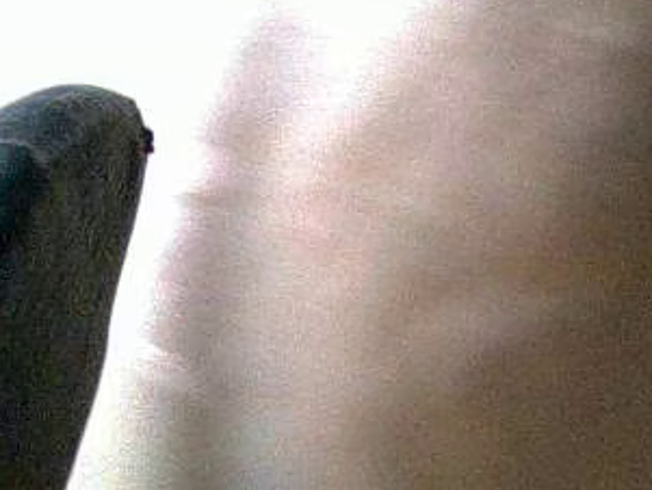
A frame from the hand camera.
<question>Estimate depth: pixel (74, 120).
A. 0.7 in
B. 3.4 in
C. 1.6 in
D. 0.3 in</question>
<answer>B.</answer>
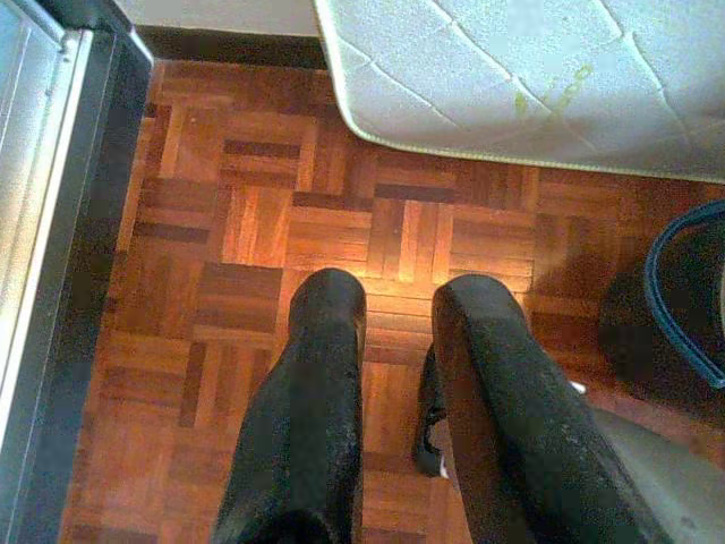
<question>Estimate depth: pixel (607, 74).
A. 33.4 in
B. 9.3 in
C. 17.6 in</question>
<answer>C.</answer>
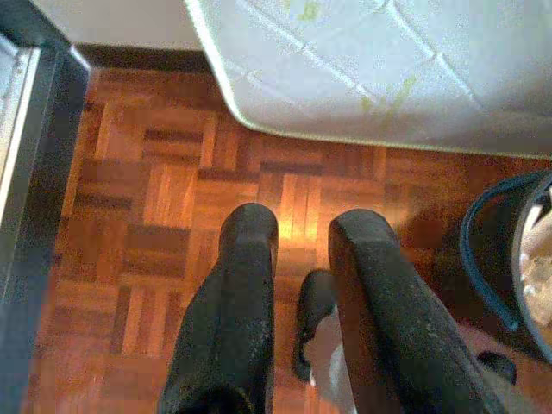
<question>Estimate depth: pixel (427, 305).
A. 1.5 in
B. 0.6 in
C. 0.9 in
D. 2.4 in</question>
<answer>D.</answer>
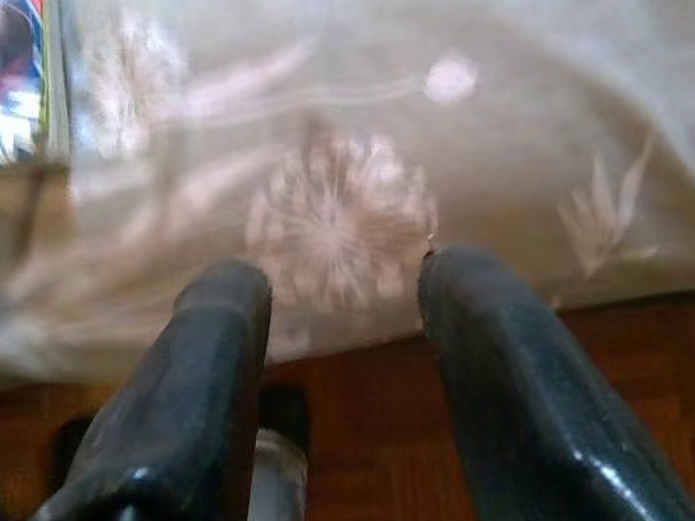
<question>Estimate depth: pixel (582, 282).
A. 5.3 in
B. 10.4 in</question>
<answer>B.</answer>
